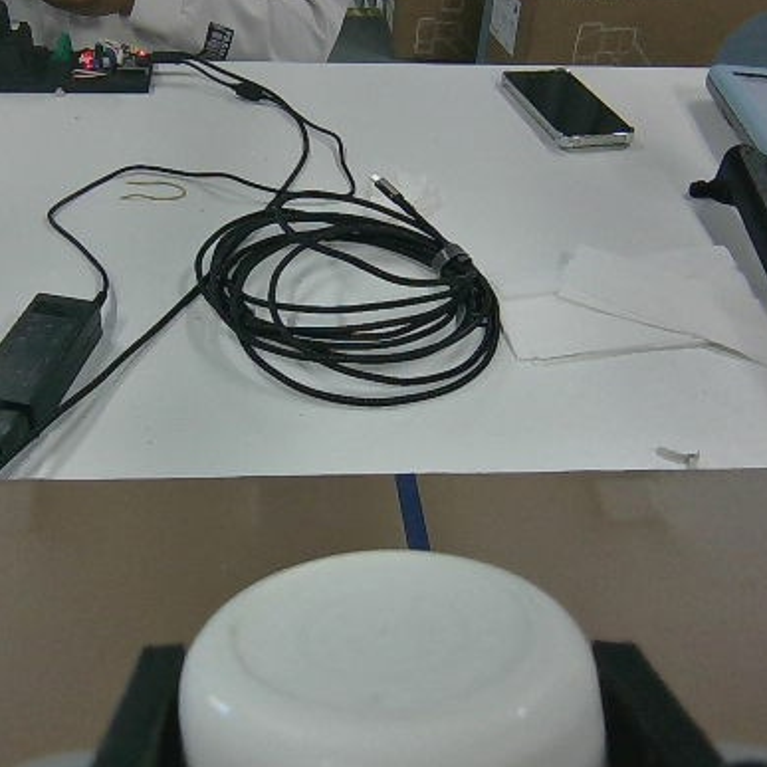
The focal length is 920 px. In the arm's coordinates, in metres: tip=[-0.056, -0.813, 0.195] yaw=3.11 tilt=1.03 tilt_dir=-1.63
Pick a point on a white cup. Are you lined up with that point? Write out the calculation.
White cup: pixel (379, 690)
Going straight down, the gripper lands at: (388, 694)
Offset right in the image ≈ -0.005 m
Offset up in the image ≈ -0.025 m
Image right, in the arm's axes = (cos(yaw), sin(yaw)) = (cos(3.11), sin(3.11)) = (-1.000, 0.032)
Image up, in the arm's axes = (-sin(yaw), cos(yaw)) = (-0.032, -1.000)
Move = offset right * image right + offset up * image up = -0.005 * (-1.000, 0.032) + (-0.025) * (-0.032, -1.000) = (0.006, 0.025) m
New position = tip + move = (-0.056, -0.813) + (0.006, 0.025) = (-0.050, -0.788) m
Length of the move = sqrt(0.006^2 + 0.025^2) = 0.026 m
Lined up (within 0.02 m)? 0.026 >= 0.02, so no
